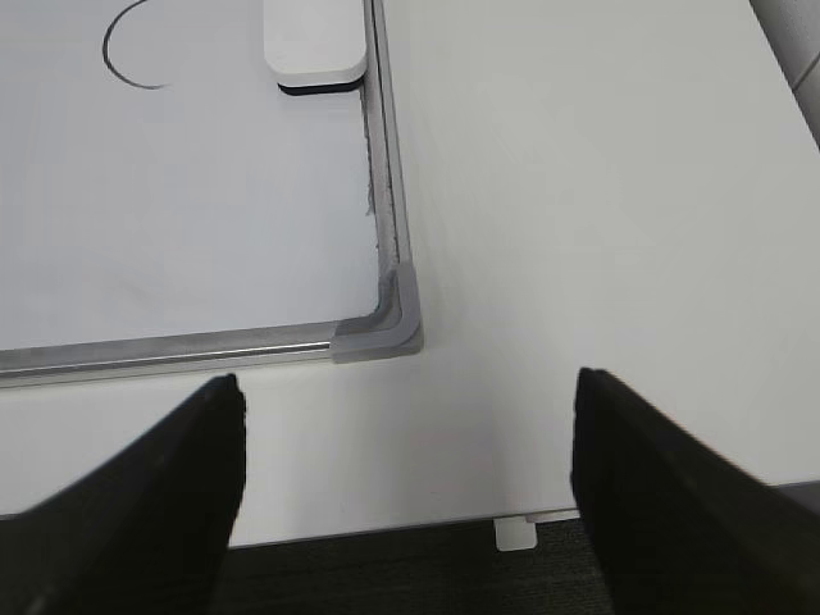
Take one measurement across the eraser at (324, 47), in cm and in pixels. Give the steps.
Physical size ≈ 6.0 cm
Opposite edges: (264, 47), (365, 47)
Size in pixels = 365 − 264 = 101 px
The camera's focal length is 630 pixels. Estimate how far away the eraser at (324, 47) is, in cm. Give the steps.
Distance = focal length × physical size ÷ size in pixels = 630 × 6.0 ÷ 101 = 37.4 cm
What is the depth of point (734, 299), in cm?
33.5
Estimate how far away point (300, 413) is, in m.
0.310
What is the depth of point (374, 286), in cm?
33.0
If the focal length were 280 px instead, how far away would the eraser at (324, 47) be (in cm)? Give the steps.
Distance = focal length × physical size ÷ size in pixels = 280 × 6.0 ÷ 101 = 16.6 cm
